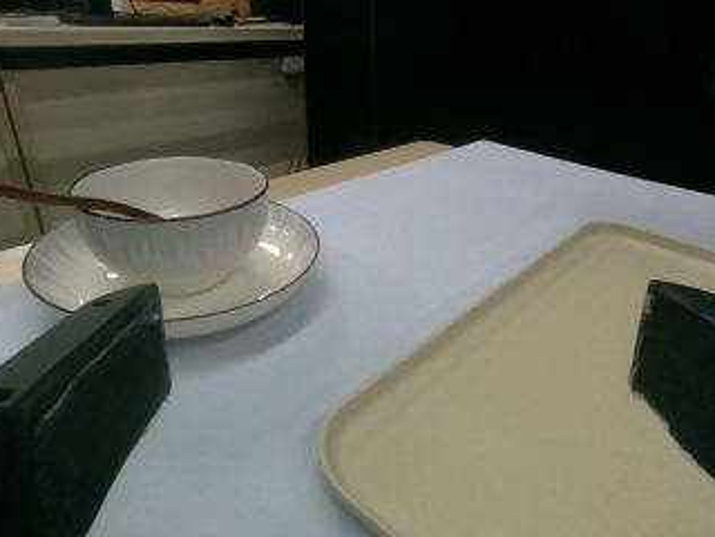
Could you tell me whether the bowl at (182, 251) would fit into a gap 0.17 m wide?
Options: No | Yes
Yes

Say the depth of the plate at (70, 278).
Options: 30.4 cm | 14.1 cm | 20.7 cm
30.4 cm

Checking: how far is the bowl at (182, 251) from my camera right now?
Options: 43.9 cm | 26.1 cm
26.1 cm

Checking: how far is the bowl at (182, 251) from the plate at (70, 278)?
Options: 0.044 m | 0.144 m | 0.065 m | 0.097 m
0.097 m

